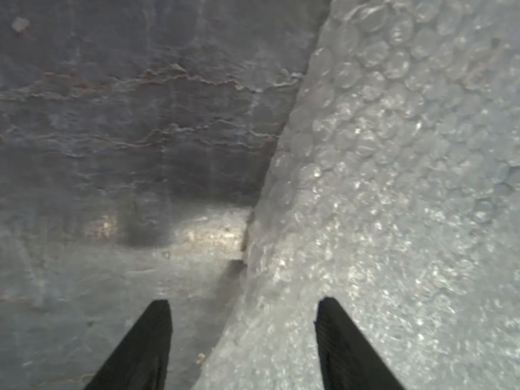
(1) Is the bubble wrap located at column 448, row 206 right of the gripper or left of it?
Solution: Right
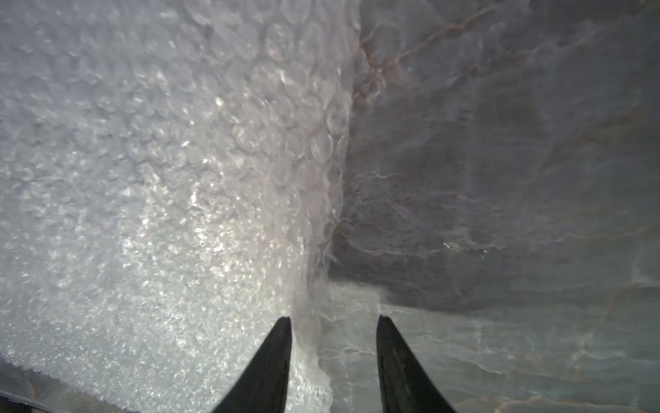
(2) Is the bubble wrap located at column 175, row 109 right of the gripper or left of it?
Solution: Left
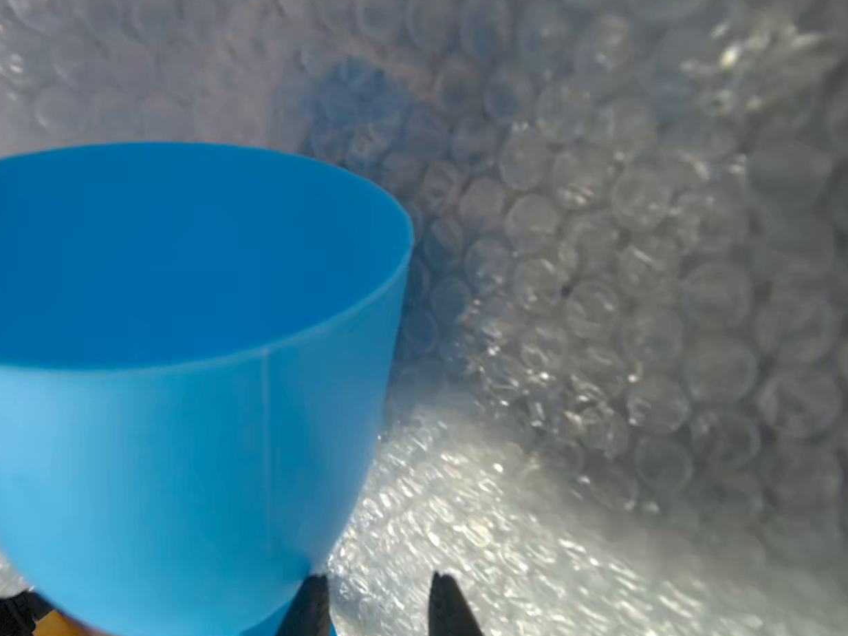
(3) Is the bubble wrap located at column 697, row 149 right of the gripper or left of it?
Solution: Right
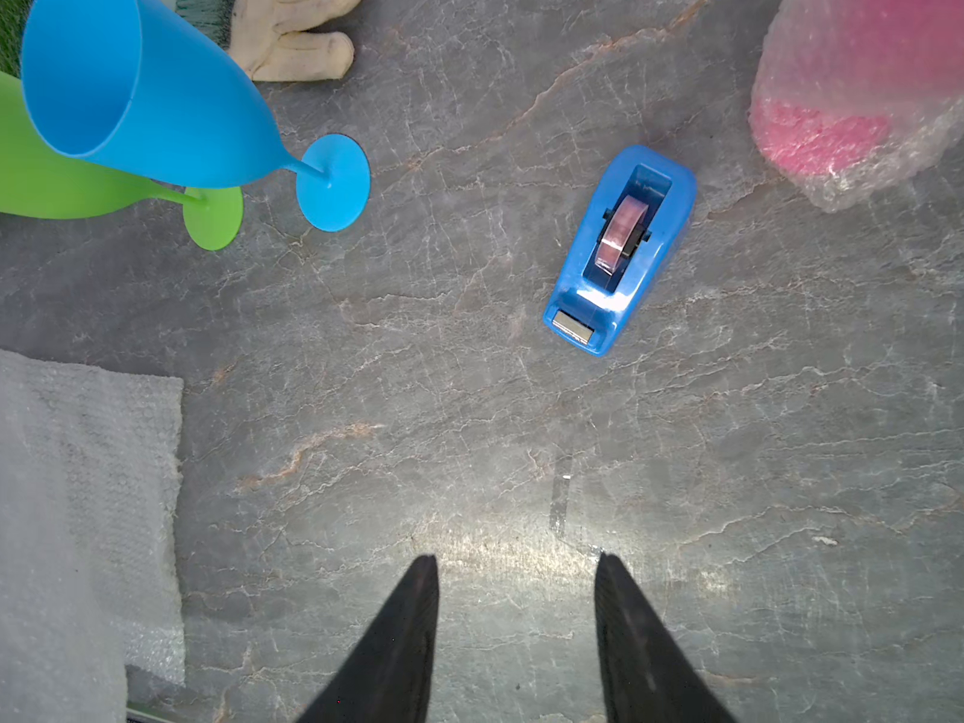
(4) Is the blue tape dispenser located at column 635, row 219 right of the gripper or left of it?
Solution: Right
